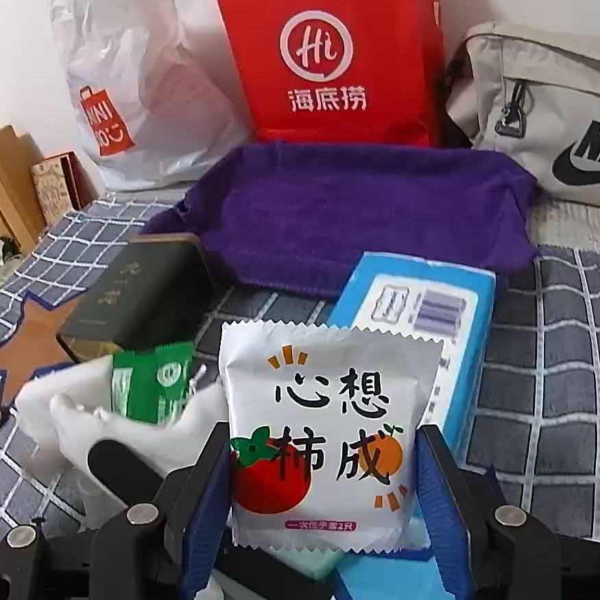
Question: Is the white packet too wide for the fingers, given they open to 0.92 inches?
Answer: Yes

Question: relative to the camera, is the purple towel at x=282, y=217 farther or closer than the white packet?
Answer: farther

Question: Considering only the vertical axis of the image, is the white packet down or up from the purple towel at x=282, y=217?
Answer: down

